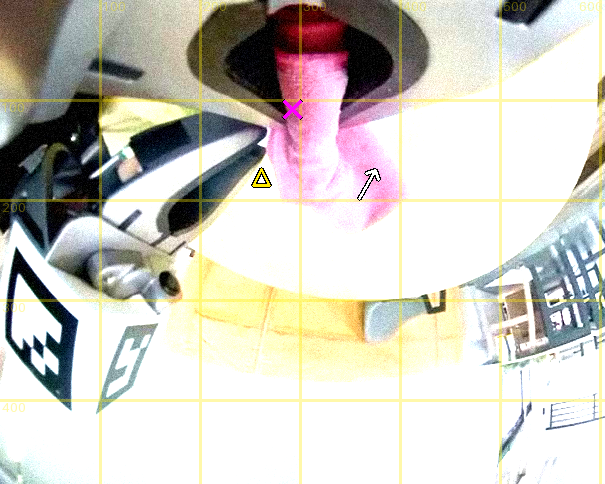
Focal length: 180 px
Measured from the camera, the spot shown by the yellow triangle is 169mm away.
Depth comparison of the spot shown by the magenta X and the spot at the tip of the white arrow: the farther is the spot at the tip of the white arrow.
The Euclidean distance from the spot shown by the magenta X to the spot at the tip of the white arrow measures 77mm.
